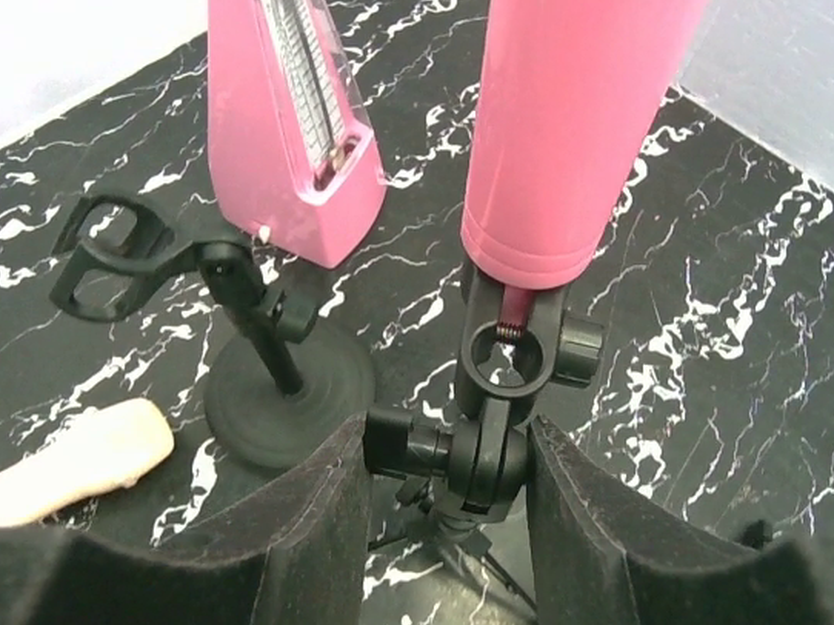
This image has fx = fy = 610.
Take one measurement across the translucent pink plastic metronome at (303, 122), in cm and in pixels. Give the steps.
Real size ≈ 10.5 cm
Edge pixels: (208, 122), (370, 122)
Size in pixels = 370 - 208 = 162 px
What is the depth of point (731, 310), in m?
0.472
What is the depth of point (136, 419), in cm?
35.6
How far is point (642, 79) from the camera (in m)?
0.099
